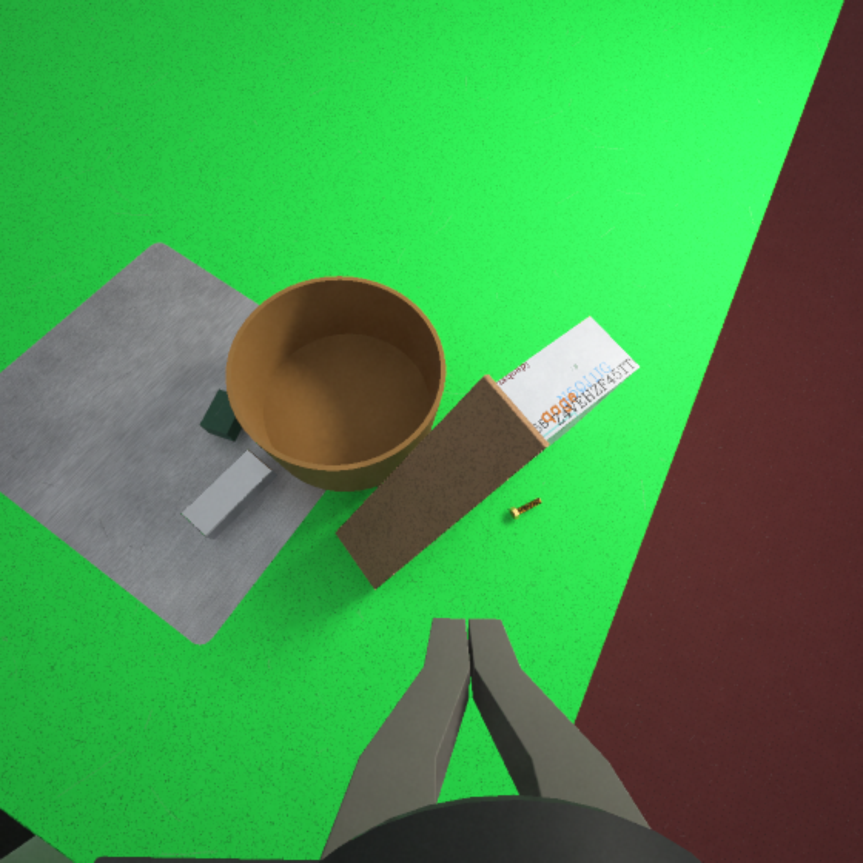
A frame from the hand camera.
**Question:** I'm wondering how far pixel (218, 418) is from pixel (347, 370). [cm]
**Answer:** 11.5 centimeters.

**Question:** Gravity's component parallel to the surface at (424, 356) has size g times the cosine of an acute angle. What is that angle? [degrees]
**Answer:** 2°.

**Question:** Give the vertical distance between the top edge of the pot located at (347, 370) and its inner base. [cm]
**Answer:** 7.4 centimeters.

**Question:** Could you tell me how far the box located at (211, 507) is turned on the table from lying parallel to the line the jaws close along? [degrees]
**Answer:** 52°.

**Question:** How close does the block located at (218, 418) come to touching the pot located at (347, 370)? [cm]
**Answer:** 0.7 centimeters.

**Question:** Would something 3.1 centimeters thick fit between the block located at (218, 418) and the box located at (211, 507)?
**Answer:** No.

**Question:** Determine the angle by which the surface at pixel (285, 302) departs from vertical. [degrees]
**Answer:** 2°.

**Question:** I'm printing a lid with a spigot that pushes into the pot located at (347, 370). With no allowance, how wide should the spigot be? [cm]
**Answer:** 15.0 centimeters.

